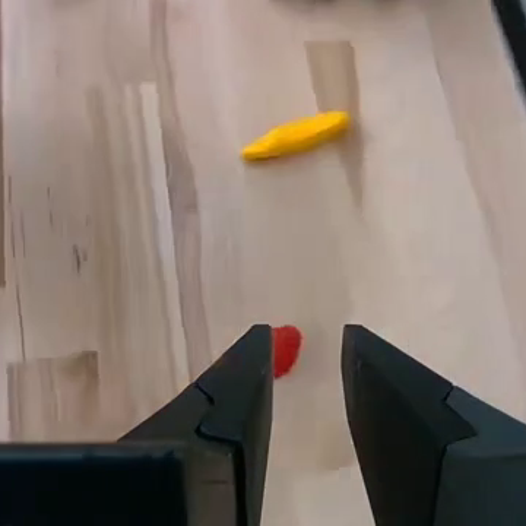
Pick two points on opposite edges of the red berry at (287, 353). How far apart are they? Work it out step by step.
Real size ≈ 2.3 cm
Endpoints: (287, 326), (287, 373)
Apparent size = 373 - 326 = 47 px
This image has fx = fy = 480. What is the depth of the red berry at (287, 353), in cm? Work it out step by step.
Depth = focal length * real size / apparent size = 480 * 2.3 / 47 = 23.5 cm
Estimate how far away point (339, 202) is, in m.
0.27
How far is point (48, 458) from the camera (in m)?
0.03
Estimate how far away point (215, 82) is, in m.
0.28
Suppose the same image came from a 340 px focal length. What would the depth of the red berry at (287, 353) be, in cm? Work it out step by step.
Depth = focal length * real size / apparent size = 340 * 2.3 / 47 = 16.6 cm
